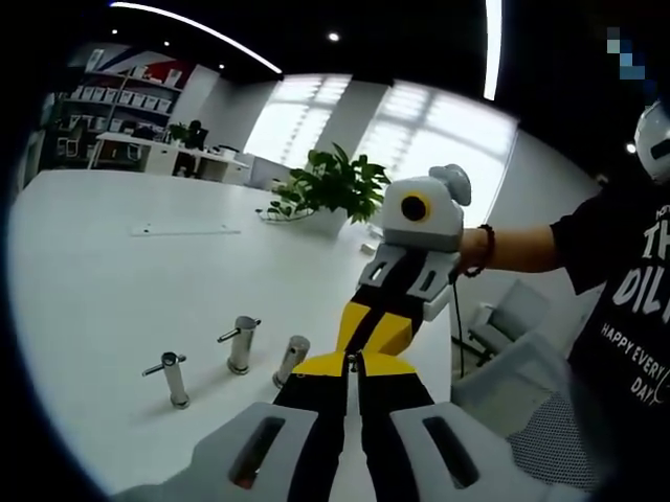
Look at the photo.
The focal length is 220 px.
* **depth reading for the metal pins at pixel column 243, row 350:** 0.17m
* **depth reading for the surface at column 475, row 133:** 2.00m
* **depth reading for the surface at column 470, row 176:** 2.10m
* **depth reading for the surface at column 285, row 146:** 3.32m
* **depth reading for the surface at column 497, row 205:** 1.98m
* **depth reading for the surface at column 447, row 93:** 2.08m
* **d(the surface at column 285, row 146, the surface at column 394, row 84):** 2.03m
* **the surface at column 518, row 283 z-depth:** 1.75m
